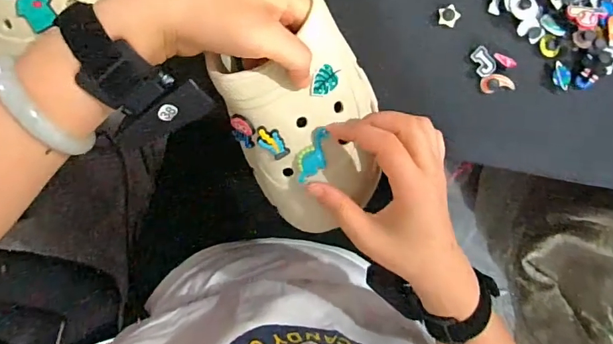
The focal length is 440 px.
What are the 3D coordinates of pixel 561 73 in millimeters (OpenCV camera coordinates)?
(246, -94, 411)

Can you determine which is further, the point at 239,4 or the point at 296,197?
the point at 296,197

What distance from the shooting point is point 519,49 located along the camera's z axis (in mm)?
414

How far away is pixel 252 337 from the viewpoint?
1.164ft

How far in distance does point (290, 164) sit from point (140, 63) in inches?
4.83

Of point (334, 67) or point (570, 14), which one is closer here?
point (334, 67)

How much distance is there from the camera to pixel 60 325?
2.513 feet

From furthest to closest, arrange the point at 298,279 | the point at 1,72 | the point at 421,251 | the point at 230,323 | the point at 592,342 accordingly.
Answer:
the point at 592,342 → the point at 298,279 → the point at 230,323 → the point at 421,251 → the point at 1,72

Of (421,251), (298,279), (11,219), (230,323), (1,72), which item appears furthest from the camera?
(298,279)

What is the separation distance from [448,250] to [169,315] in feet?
0.856

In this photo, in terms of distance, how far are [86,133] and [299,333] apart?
0.757ft

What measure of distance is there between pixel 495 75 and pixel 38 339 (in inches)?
31.49

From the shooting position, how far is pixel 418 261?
0.316 metres

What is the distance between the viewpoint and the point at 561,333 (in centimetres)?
57.4

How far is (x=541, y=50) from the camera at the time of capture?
0.411 meters

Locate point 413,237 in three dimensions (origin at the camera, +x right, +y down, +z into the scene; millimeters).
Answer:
(76, 46, 310)

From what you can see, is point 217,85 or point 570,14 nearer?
point 217,85

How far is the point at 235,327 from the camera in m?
0.364

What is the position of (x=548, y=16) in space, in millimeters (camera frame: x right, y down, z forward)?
(229, -146, 401)

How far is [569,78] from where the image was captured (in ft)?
1.347

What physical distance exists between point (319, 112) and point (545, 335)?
1.721 ft

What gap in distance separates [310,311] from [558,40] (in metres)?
0.345

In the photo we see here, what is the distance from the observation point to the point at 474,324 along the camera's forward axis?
34.7 centimetres
